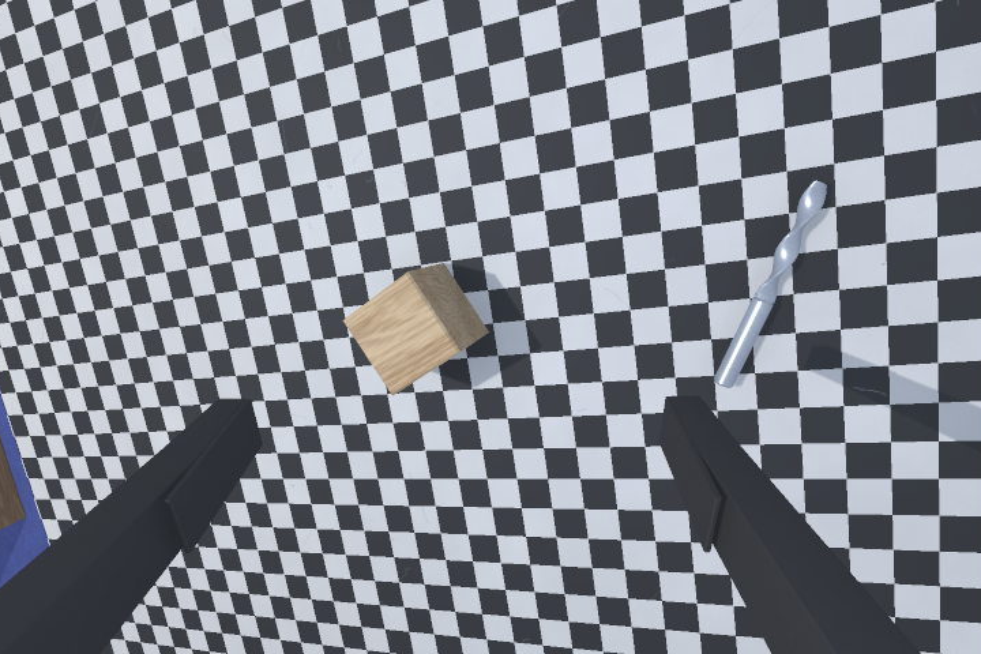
As viewed from the wrist camera, by how much is the point at <551, 180> above or below the gripper's line? Use millimetres. A rough figure will do.
Up: 11 mm.

the block at <414, 326> less than 80 mm from the end effector fingertips
[A] Yes [B] No
B

What is the Euclidean distance from the gripper fingertips to the drill bit at <769, 288>?
[A] 420 mm [B] 197 mm
B

In a straight line, how far is the point at <585, 451> from the fingertips?
[A] 80 mm [B] 129 mm [C] 208 mm
C

